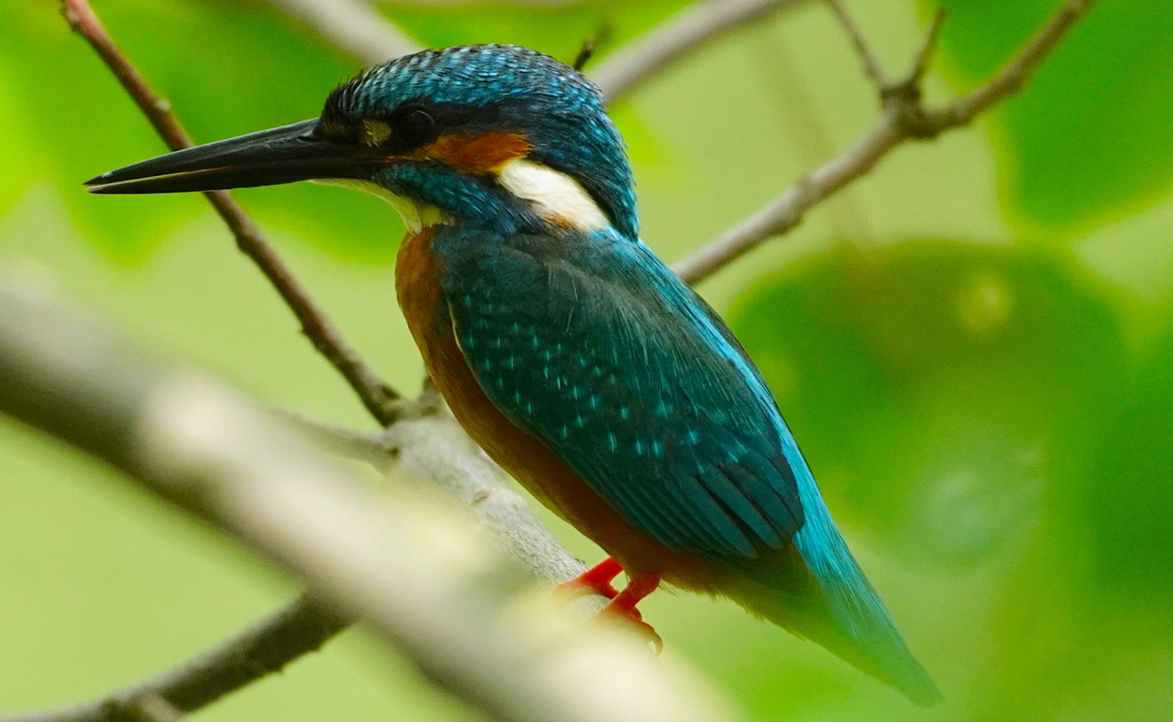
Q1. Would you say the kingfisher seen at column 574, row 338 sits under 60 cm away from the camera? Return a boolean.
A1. true

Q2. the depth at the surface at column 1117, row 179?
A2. 32.8 cm

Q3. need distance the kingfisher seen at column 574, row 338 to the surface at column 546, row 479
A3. 2.4 cm

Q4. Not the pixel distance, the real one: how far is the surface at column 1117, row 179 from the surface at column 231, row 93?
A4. 16.4 cm

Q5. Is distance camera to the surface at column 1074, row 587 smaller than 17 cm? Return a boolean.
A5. false

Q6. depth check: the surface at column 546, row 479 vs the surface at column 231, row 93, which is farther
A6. the surface at column 231, row 93

